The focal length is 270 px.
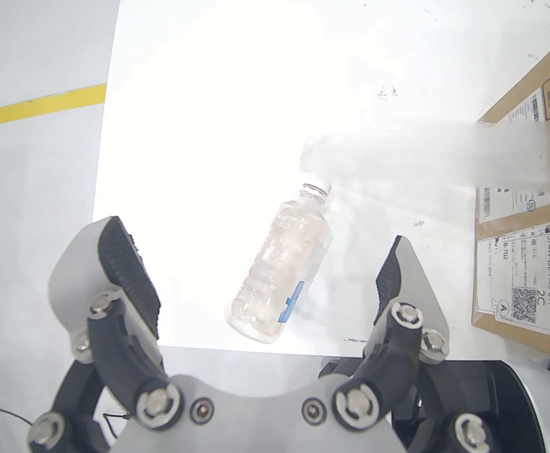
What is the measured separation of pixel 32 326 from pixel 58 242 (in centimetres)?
36.8

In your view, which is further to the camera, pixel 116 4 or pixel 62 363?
pixel 116 4

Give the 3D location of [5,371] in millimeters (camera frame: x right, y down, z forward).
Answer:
(-1156, 626, 990)

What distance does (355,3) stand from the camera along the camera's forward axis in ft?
1.162

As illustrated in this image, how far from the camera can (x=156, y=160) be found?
363 mm

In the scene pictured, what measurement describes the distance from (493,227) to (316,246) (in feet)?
0.573

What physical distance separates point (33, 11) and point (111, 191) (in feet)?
5.951

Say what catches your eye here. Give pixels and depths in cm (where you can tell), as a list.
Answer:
- clear plastic bottle (281,277)
- table (248,68): 36.3 cm

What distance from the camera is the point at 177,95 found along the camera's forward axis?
0.372m

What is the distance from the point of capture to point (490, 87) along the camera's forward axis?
31.6cm

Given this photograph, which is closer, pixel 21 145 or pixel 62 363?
pixel 62 363

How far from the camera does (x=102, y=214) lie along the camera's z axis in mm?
364

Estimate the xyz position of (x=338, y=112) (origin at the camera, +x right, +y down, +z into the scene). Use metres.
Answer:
(0.081, -0.144, 0.337)

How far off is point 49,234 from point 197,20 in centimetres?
112.4

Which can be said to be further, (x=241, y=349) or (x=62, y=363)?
(x=62, y=363)

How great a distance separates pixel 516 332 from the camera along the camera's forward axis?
0.216 m

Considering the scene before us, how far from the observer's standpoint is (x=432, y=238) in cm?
30.4

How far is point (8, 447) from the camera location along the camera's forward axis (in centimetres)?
94.5
